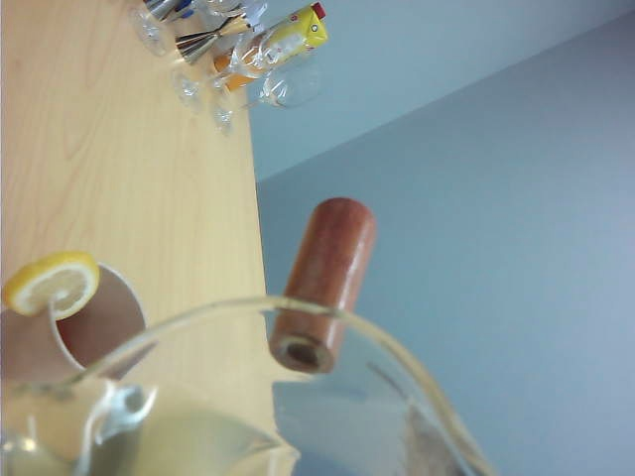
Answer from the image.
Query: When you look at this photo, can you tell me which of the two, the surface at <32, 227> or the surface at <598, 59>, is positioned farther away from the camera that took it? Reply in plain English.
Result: The surface at <598, 59> is farther.
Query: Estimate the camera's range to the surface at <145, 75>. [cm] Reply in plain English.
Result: Depth: 64.4 centimetres.
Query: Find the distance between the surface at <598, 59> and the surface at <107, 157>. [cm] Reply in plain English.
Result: ~207.8 centimetres
